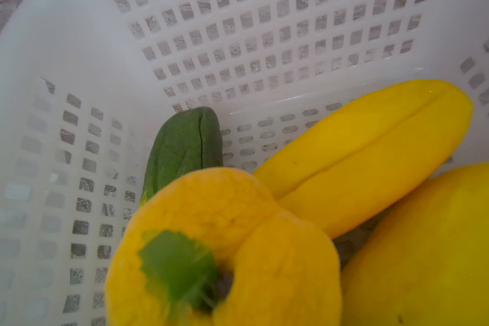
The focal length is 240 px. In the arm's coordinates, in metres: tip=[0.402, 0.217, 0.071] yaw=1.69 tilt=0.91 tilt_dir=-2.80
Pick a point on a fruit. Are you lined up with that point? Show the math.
Fruit: pixel (454, 277)
Spot straight below the gripper: (222, 304)
Offset right in the image ≈ 0.082 m
Offset up in the image ≈ 0.008 m
Image right, in the arm's axes = (cos(yaw), sin(yaw)) = (cos(1.69), sin(1.69)) = (-0.119, 0.993)
Image up, in the arm's axes = (-sin(yaw), cos(yaw)) = (-0.993, -0.119)
Move = offset right * image right + offset up * image up = 0.082 * (-0.119, 0.993) + 0.008 * (-0.993, -0.119) = (-0.018, 0.080) m
Goal = tip + move = (0.402, 0.217) + (-0.018, 0.080) = (0.384, 0.297) m
Distance to move = sqrt((-0.018)^2 + 0.080^2) = 0.082 m
Lined up (within 0.02 m)? 0.082 >= 0.02, so no
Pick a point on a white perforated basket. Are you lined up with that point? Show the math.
White perforated basket: pixel (135, 41)
Spot straight below the gripper: (222, 304)
Offset right in the image ≈ -0.047 m
Offset up in the image ≈ 0.130 m
Image right, in the arm's axes = (cos(yaw), sin(yaw)) = (cos(1.69), sin(1.69)) = (-0.119, 0.993)
Image up, in the arm's axes = (-sin(yaw), cos(yaw)) = (-0.993, -0.119)
Move = offset right * image right + offset up * image up = -0.047 * (-0.119, 0.993) + 0.130 * (-0.993, -0.119) = (-0.123, -0.062) m
Goal = tip + move = (0.402, 0.217) + (-0.123, -0.062) = (0.279, 0.155) m
Distance to move = sqrt((-0.123)^2 + (-0.062)^2) = 0.138 m
Lined up (within 0.02 m)? 0.138 >= 0.02, so no
